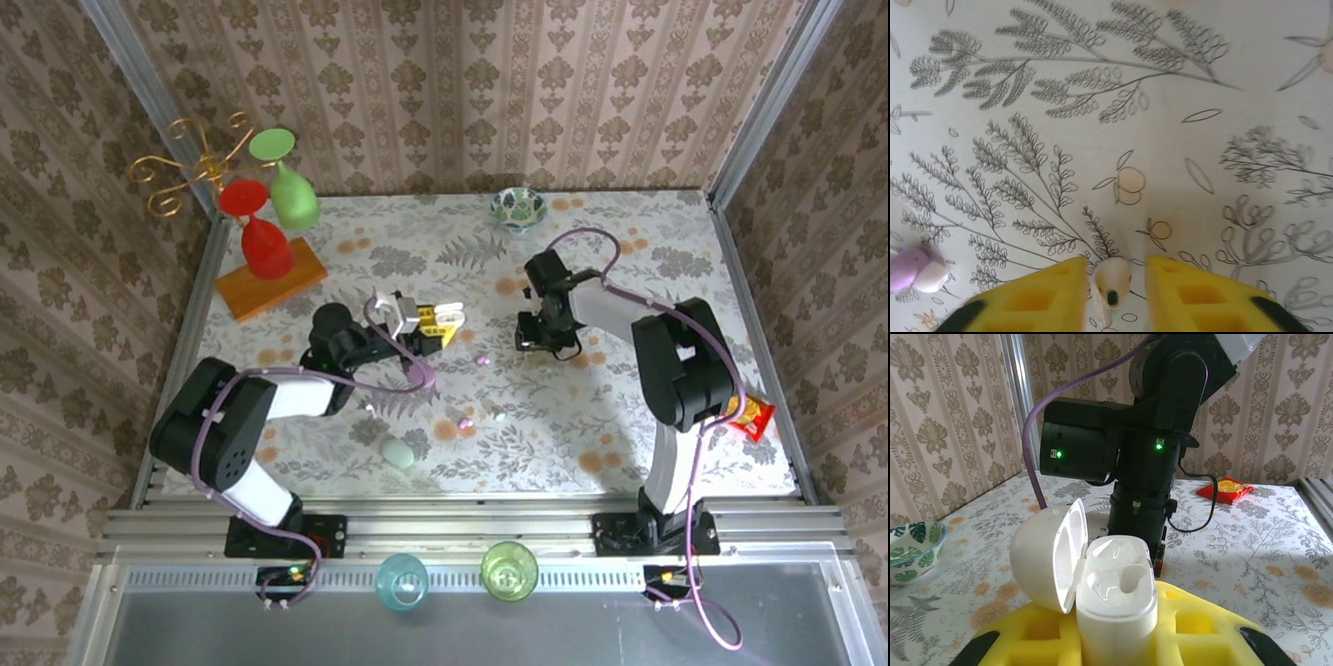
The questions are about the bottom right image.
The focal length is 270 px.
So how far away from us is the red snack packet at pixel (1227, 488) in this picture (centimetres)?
Depth: 57.2 cm.
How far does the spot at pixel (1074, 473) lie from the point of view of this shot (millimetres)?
Estimated at 233 mm.
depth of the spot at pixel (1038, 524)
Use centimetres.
The depth is 6.9 cm.
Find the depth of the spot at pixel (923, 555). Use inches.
Depth: 14.0 in.
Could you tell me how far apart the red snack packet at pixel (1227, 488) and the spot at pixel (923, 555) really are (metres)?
Looks like 0.550 m.
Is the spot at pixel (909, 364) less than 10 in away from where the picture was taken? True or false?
False
